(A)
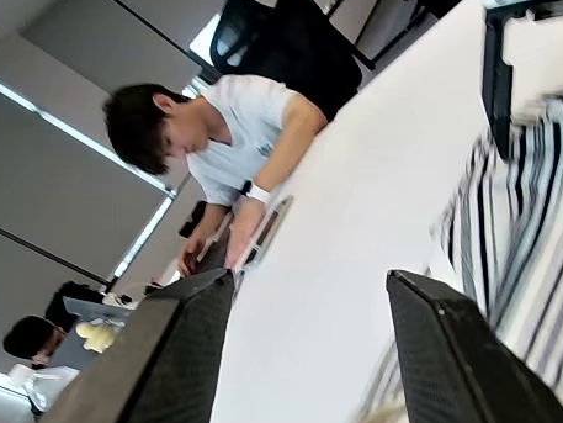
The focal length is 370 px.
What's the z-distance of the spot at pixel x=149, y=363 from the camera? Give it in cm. 6.0
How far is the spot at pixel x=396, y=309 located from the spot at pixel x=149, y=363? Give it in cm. 5.8
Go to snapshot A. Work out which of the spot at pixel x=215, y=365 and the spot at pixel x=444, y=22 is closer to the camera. spot at pixel x=215, y=365
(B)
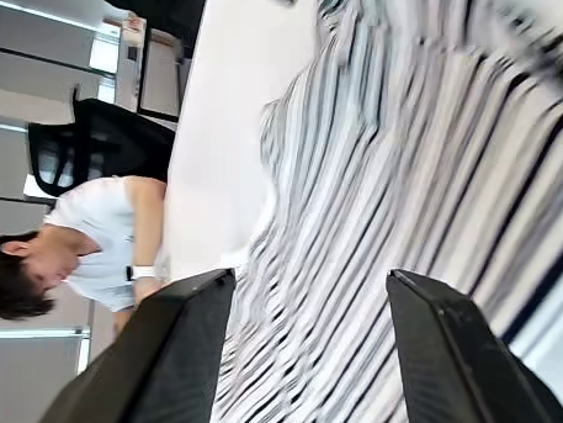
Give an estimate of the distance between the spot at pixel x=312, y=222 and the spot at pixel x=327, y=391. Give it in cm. 10.3
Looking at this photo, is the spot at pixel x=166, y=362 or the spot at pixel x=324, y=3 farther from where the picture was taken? spot at pixel x=324, y=3
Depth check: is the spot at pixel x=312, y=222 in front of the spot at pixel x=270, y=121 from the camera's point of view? Yes.
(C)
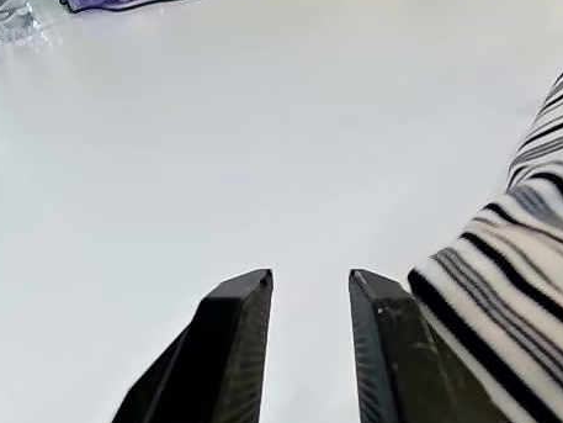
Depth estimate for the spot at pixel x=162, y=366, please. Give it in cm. 6.2
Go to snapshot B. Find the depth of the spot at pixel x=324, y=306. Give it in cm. 21.2
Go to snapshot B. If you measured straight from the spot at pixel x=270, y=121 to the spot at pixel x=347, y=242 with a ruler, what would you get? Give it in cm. 15.5
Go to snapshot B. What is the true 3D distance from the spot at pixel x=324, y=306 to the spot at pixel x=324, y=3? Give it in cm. 19.3
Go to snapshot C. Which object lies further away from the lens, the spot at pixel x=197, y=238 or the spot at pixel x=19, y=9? spot at pixel x=19, y=9
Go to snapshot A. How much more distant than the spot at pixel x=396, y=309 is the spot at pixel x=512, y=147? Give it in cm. 16.4
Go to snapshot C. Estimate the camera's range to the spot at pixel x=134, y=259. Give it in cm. 17.6
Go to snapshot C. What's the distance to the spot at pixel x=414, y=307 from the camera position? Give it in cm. 6.7
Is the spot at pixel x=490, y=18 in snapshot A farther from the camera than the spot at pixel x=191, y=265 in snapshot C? Yes.
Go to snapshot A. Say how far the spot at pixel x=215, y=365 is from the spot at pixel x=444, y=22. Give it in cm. 62.8
